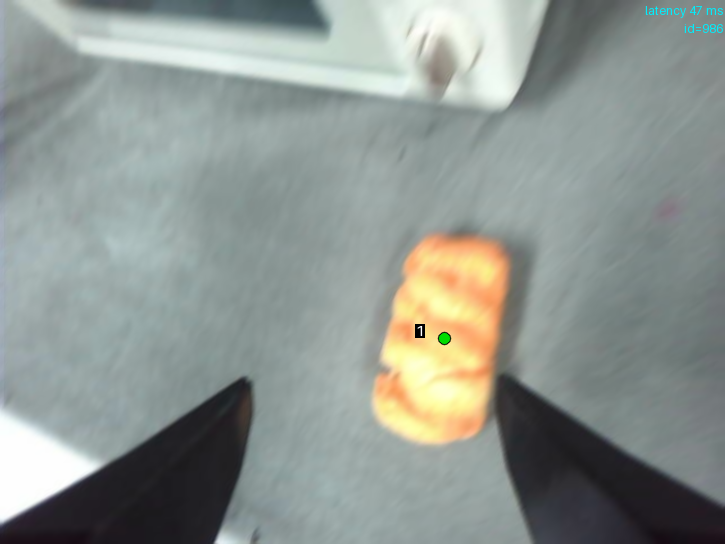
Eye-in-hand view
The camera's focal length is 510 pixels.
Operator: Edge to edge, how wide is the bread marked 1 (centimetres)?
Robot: 5.6 centimetres
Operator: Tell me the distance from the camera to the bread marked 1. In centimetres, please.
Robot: 24.7 centimetres
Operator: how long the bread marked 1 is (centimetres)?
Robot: 10.8 centimetres
